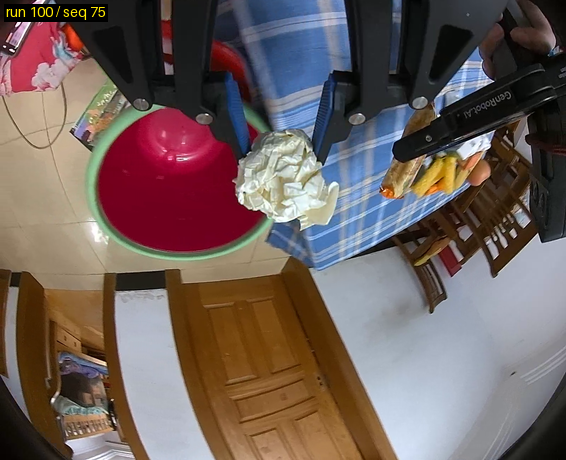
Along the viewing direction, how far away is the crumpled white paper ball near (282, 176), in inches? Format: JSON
{"answer_in": 3.8}
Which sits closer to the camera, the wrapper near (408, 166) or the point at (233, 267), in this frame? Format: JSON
{"answer": "wrapper near (408, 166)"}
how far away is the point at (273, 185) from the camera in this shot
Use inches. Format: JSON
{"answer_in": 4.0}
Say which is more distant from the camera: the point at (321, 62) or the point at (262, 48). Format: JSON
{"answer": "point at (321, 62)"}
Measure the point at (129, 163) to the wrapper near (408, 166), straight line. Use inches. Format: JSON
{"answer_in": 15.5}
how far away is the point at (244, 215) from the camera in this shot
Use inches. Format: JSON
{"answer_in": 12.8}
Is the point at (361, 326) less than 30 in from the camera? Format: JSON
{"answer": false}
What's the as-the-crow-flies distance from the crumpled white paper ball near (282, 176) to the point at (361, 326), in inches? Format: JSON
{"answer_in": 60.7}
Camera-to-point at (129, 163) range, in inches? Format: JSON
{"answer_in": 11.7}
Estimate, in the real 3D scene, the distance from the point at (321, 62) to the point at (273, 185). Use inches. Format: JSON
{"answer_in": 4.9}
